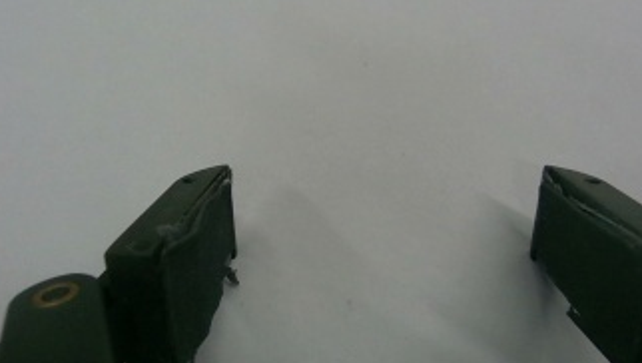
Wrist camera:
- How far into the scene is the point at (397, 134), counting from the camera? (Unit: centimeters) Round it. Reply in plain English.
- The point at (397, 134) sits 12 cm from the camera.
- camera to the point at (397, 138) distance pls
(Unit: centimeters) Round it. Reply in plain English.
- The depth of the point at (397, 138) is 12 cm.
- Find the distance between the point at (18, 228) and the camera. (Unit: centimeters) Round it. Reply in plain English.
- The point at (18, 228) has a depth from the camera of 11 cm.
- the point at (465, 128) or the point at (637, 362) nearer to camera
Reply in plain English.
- Between the point at (465, 128) and the point at (637, 362), the lens is nearest to the point at (637, 362).
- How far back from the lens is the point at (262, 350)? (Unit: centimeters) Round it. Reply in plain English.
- The point at (262, 350) is at a depth of 10 cm.
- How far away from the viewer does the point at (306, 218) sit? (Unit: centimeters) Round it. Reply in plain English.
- The point at (306, 218) appears at a camera distance of 11 cm.
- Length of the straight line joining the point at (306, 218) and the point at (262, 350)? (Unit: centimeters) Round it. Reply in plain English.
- The distance from the point at (306, 218) to the point at (262, 350) is 3 cm.
